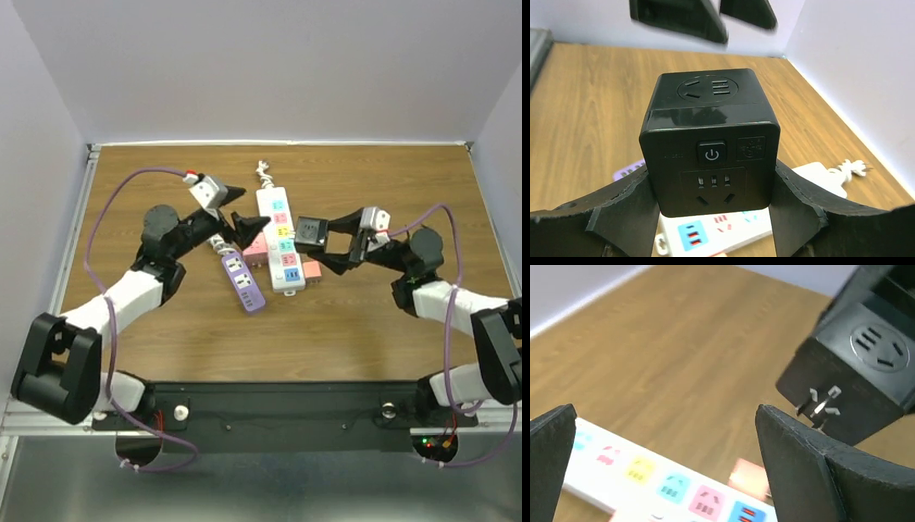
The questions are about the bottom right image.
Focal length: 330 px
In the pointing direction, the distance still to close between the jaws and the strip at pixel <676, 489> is 4.8 cm.
